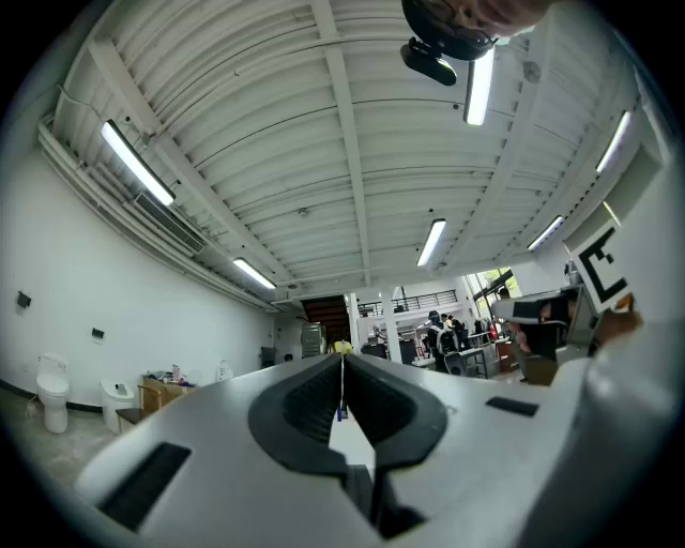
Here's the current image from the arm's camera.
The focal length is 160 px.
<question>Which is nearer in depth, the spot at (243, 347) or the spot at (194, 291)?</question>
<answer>The spot at (194, 291).</answer>
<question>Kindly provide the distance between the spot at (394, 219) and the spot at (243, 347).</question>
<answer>Approximately 4.48 metres.</answer>
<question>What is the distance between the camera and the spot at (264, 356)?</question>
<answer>Approximately 4.14 metres.</answer>
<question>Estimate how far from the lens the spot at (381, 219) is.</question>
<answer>Approximately 2.32 metres.</answer>
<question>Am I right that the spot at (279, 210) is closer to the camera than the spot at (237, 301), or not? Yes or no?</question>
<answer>Yes.</answer>
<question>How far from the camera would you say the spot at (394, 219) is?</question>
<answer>Approximately 2.33 metres.</answer>
